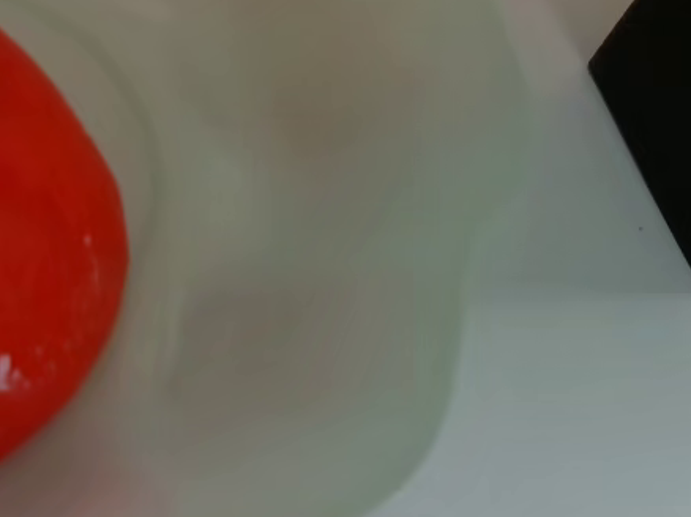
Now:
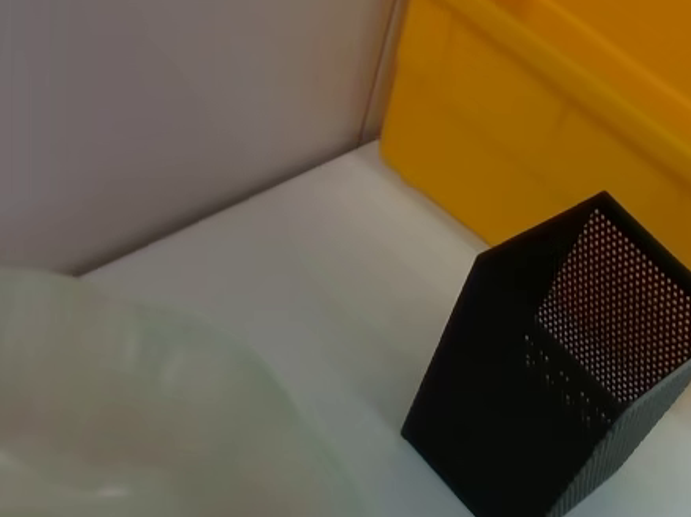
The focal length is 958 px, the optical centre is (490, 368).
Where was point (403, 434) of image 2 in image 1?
[590, 69]
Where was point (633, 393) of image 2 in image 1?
out of view
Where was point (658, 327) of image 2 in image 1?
out of view
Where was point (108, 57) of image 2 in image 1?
out of view
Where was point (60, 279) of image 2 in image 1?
out of view
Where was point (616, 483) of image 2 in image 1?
out of view
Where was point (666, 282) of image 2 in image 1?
out of view
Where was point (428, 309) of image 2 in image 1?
out of view
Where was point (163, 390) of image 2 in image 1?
out of view
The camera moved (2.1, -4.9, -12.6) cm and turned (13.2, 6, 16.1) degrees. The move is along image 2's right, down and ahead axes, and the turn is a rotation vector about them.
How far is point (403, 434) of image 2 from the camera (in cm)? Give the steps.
Same point in image 1: (590, 69)
Lens distortion: small
Corrected for the turn = (590, 69) rotated by (-13.2, -6, -16.1) degrees = (435, 295)
Disparity in y = 295 − 434 = -139 px
Pixels from centre = 295 − 368 = -73 px
Depth = (focal length × move down − pixels from centre × move ahead) ÷ disparity = (958 × (-4.9) − (-73) × (-12.6)) ÷ (-139) = (-4694.2 − 919.8) ÷ (-139) = -5614 ÷ (-139) = 40.4 cm
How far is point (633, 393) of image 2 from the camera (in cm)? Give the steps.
Same point in image 1: out of view, so can't triangulate
Depth by eye ≈ 39.3 cm
